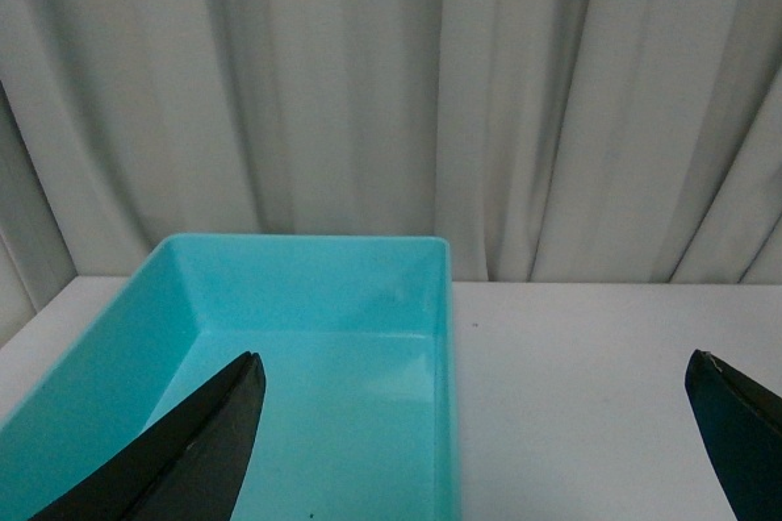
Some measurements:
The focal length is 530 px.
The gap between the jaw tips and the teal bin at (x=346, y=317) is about 0.383 meters.
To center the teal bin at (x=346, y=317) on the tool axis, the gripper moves 0.075 meters left and 0.224 meters down.
